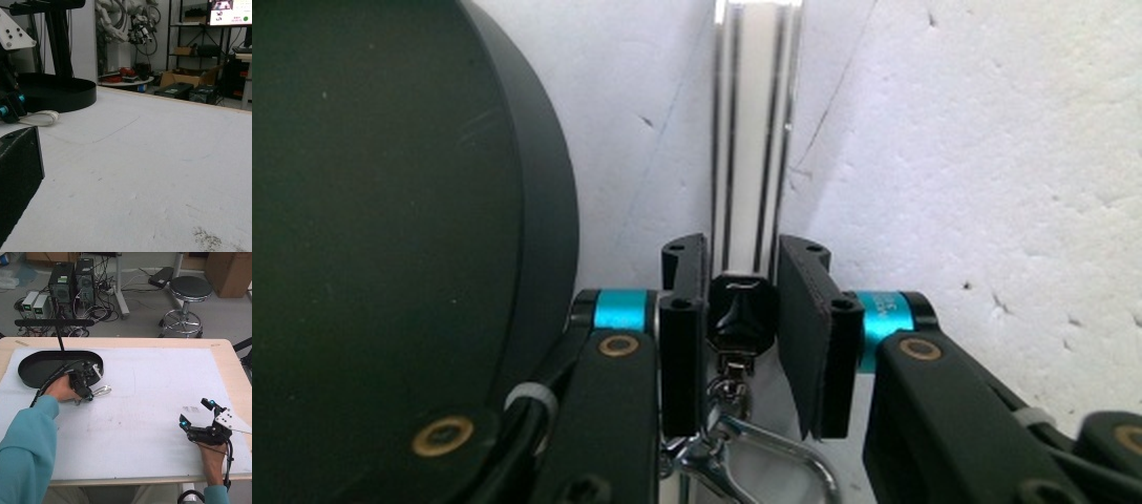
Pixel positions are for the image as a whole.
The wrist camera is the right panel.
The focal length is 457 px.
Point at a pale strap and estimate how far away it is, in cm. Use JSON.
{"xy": [756, 127], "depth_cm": 8.9}
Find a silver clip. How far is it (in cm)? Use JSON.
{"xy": [746, 450], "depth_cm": 10.9}
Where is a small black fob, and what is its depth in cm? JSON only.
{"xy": [739, 309], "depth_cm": 8.8}
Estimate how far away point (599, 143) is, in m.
0.11
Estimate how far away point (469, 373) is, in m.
0.12
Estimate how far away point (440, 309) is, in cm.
11.8
